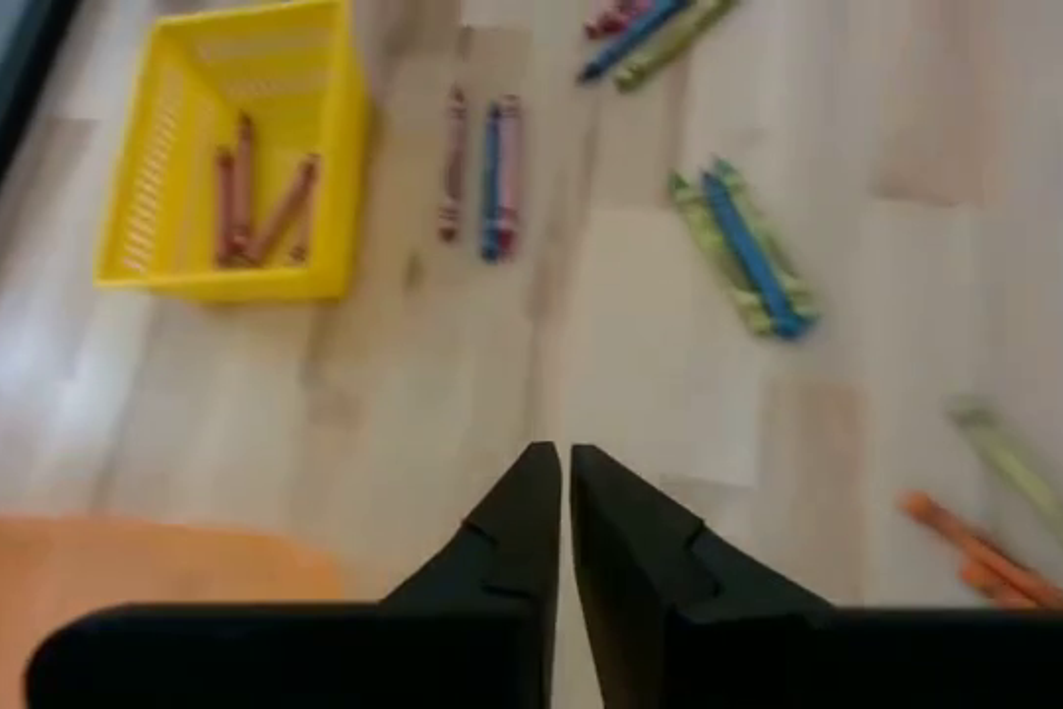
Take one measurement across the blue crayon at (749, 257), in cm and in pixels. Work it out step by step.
Physical size ≈ 8.9 cm
Edge pixels: (703, 180), (797, 337)
Size in the image = √((797 − 703)² + (337 − 180)²) = 183 px
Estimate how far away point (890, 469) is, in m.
0.262
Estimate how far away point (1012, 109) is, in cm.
29.6
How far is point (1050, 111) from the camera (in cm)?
29.2
